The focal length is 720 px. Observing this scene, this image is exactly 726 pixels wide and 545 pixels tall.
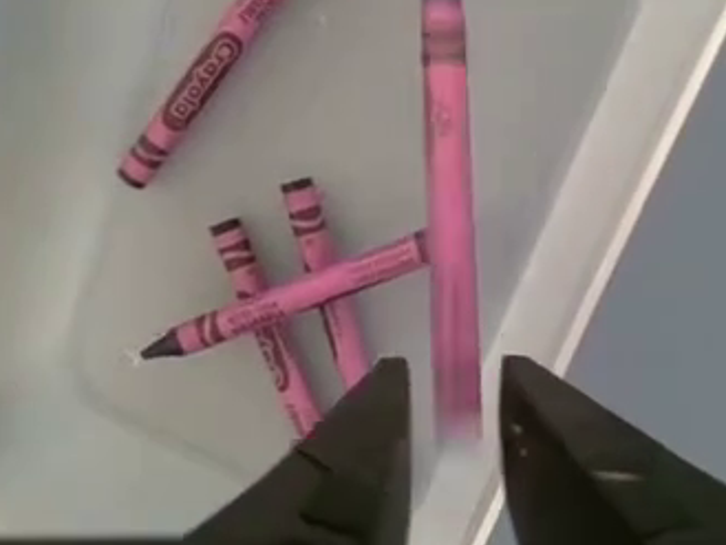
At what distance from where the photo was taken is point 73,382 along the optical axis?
210mm

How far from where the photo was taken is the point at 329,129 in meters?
0.183

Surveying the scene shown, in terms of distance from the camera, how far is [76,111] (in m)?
0.181

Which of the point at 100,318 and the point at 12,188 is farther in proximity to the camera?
the point at 100,318

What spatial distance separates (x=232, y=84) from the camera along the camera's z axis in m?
0.187

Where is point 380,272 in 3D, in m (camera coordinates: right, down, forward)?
(0.005, 0.000, 0.182)

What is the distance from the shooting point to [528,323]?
177 millimetres

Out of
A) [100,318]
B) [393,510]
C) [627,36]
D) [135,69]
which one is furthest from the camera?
[100,318]

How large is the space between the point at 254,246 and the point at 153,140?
0.121ft

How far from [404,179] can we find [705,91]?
0.074 m

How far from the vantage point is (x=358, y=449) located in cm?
7.3

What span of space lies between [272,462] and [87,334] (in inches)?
2.56

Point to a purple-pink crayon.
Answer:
[446, 184]

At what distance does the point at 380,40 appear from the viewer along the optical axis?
17.6 centimetres

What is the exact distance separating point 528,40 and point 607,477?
0.126 meters

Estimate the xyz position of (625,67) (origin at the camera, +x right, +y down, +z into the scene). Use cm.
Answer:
(6.1, -4.8, 16.5)

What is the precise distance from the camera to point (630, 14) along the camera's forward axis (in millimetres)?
164

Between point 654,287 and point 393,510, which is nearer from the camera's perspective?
point 393,510
